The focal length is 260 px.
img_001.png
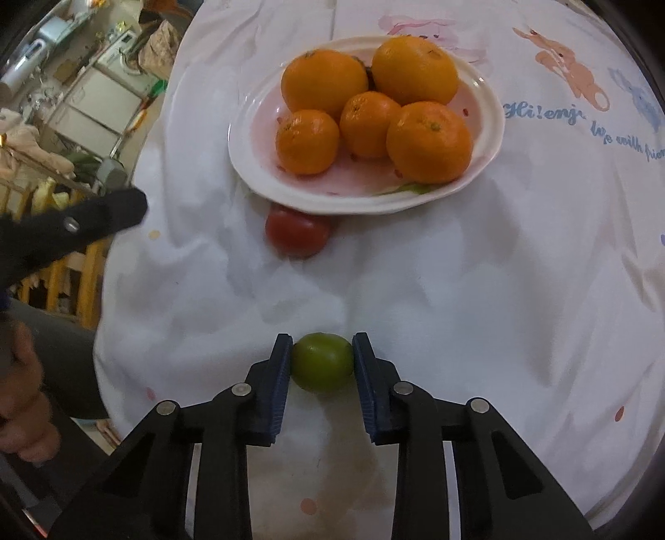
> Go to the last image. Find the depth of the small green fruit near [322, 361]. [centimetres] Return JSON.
{"result_cm": 11.0}
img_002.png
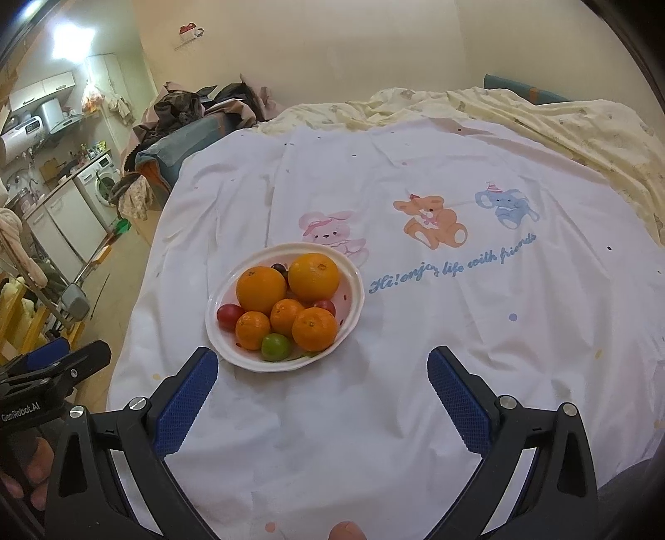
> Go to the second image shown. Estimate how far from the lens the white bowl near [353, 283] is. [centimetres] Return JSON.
{"result_cm": 30.9}
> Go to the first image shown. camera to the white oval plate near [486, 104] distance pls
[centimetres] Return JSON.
{"result_cm": 11.7}
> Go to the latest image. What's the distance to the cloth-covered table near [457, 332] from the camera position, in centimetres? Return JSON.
{"result_cm": 24.6}
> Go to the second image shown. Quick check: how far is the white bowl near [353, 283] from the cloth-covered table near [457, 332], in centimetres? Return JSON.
{"result_cm": 13.6}
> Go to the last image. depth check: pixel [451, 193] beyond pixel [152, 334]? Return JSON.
{"result": true}
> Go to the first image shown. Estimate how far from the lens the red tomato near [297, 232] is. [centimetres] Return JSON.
{"result_cm": 13.9}
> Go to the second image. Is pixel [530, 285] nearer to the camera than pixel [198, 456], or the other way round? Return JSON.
{"result": "pixel [198, 456]"}
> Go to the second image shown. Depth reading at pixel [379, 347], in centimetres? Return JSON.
{"result_cm": 24.9}
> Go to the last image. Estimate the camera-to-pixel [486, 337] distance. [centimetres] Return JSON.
{"result_cm": 23.0}
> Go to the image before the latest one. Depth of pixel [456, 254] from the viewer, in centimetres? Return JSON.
{"result_cm": 12.3}
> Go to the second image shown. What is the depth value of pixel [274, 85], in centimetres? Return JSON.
{"result_cm": 117.3}
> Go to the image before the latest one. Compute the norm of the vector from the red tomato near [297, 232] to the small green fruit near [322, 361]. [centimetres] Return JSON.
{"result_cm": 6.9}
